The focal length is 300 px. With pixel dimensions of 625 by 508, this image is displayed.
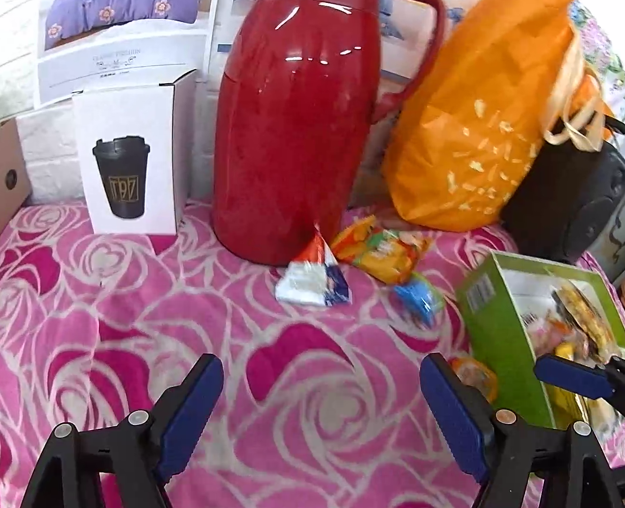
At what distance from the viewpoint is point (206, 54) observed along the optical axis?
0.766 ft

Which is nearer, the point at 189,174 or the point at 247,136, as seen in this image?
the point at 247,136

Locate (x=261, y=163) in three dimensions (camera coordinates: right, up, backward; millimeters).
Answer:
(-39, 69, -217)

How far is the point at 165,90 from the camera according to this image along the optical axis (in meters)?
0.18

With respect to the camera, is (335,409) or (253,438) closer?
(253,438)

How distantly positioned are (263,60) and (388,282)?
21.1 centimetres

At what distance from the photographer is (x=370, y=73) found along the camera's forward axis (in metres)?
0.19

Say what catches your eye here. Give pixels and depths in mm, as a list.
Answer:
- red thermos (301, 131): 204 mm
- small orange packet (477, 374): 210 mm
- rose-patterned table (128, 323): 187 mm
- green snack box (503, 347): 205 mm
- white cup carton (131, 160): 207 mm
- black speaker (566, 208): 279 mm

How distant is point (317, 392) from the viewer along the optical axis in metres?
0.19

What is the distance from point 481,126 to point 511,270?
15.4 centimetres

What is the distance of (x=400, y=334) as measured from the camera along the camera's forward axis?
0.783ft

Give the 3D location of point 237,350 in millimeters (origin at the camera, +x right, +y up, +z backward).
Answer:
(-54, -68, -198)

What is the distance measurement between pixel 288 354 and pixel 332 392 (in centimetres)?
4.2

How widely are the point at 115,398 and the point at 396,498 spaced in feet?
0.66

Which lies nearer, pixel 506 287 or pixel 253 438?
pixel 253 438

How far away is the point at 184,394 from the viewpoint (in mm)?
79

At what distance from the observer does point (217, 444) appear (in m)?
0.15

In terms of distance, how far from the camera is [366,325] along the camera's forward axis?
0.24 meters
